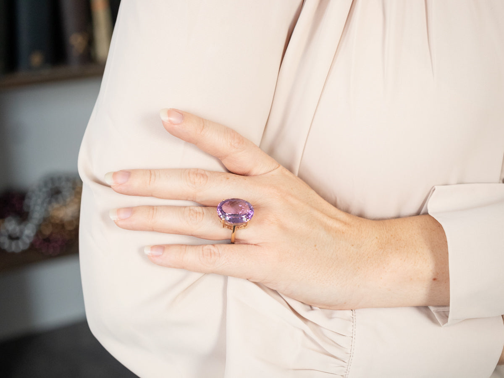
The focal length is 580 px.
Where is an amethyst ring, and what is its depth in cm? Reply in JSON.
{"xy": [234, 214], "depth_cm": 34.0}
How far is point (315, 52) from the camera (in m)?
0.365
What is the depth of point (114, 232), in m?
0.352
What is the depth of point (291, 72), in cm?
37.3
